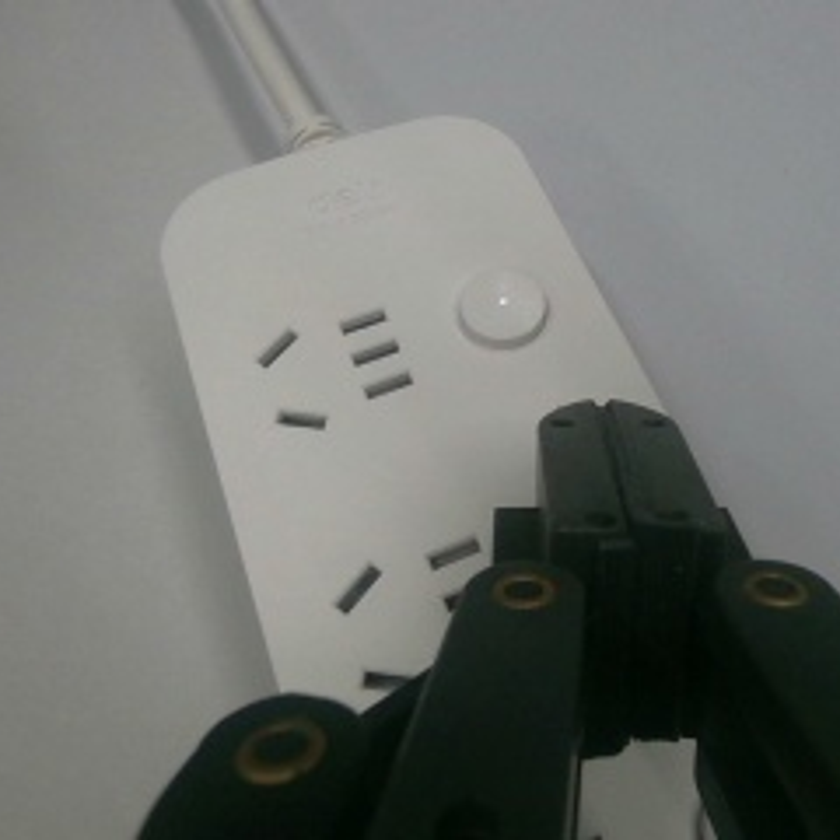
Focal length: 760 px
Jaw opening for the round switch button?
~15 mm
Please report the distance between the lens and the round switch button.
~125 mm
